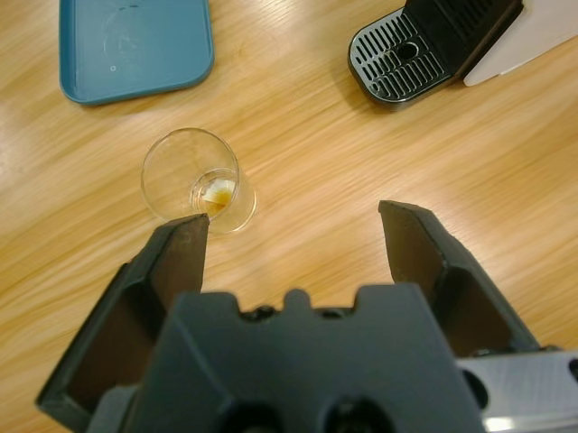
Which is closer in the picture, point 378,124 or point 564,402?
point 564,402

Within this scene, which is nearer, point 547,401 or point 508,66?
point 547,401

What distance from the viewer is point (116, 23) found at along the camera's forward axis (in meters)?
0.291

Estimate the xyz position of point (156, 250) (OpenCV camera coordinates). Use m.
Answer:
(-0.044, 0.005, 0.086)

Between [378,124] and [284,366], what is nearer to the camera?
[284,366]

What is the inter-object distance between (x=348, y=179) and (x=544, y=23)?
0.631 ft

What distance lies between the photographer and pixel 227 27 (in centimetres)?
28.7

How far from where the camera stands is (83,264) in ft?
0.896

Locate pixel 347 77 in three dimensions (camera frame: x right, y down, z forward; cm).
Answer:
(5.4, -16.2, 27.6)

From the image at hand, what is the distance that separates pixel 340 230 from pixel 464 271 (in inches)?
7.50

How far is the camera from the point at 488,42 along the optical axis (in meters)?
0.208

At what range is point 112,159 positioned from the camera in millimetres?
281

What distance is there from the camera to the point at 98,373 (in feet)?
0.204

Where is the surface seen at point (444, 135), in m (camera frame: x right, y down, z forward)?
(0.149, -0.098, 0.267)

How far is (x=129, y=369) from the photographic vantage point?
7.3cm

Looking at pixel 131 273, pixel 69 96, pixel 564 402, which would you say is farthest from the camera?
pixel 69 96

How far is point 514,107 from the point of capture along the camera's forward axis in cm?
26.5

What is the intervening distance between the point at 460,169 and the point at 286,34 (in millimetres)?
227

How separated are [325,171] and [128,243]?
8.37 inches

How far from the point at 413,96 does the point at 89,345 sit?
0.292m

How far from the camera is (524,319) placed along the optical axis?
248mm

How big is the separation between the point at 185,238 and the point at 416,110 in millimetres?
268

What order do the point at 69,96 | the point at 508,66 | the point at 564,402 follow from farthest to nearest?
the point at 69,96 → the point at 508,66 → the point at 564,402
